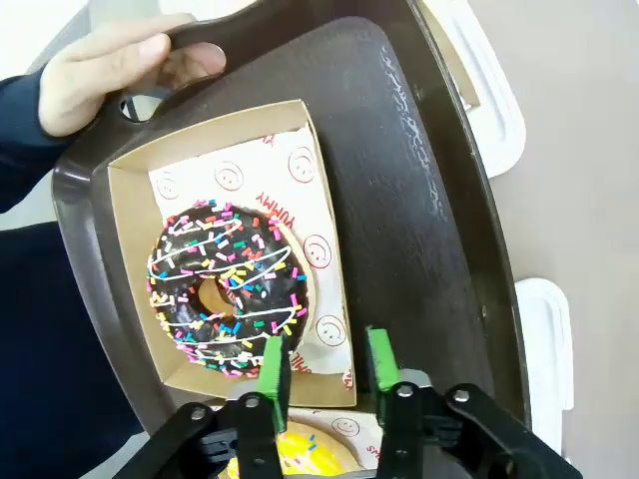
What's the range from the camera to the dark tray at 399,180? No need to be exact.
0.16 meters
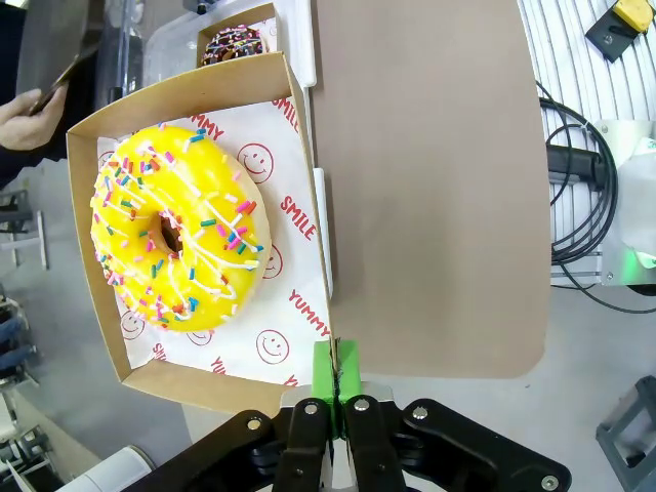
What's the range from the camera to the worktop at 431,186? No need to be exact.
0.39 meters
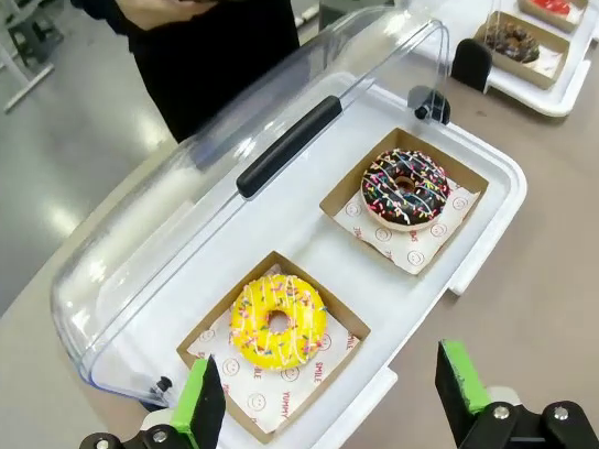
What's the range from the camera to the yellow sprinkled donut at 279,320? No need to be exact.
0.39 meters
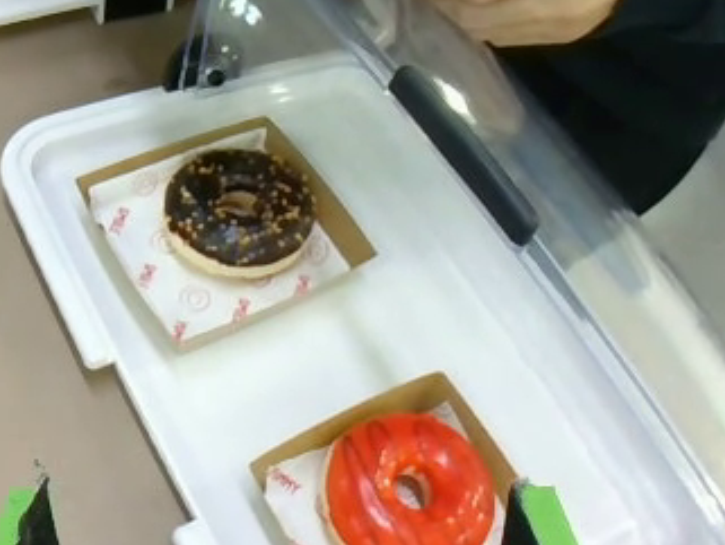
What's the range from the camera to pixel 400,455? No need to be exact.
0.42 meters
